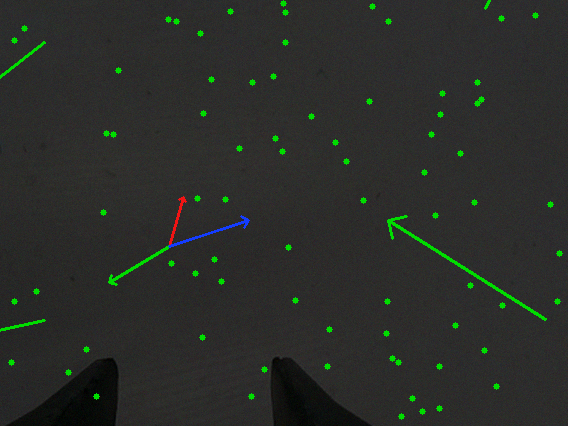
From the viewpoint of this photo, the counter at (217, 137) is 27.1 centimeters away.
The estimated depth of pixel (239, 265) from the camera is 27.3 centimeters.
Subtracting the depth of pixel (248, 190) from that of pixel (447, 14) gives 5.5 centimeters.
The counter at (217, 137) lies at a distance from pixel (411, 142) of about 11.1 centimeters.
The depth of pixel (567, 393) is 36.8 centimeters.
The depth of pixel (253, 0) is 28.1 centimeters.
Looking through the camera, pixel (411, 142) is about 31.9 centimeters away.
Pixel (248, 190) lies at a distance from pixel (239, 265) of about 3.7 centimeters.
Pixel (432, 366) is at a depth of 32.2 centimeters.
